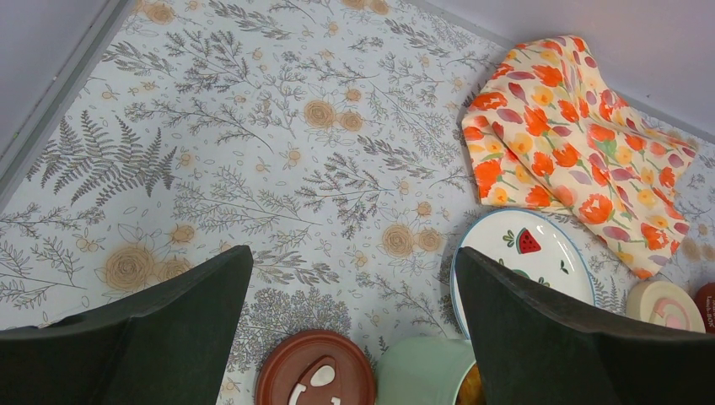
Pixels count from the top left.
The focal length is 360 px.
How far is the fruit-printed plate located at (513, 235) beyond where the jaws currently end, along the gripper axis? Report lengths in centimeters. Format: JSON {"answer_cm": 19.0}
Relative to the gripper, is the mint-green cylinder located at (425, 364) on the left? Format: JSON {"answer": false}
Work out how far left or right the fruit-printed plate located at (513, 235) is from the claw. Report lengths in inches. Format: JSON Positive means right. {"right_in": 7.9}
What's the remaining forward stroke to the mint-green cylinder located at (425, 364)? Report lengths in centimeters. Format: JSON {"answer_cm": 1.0}
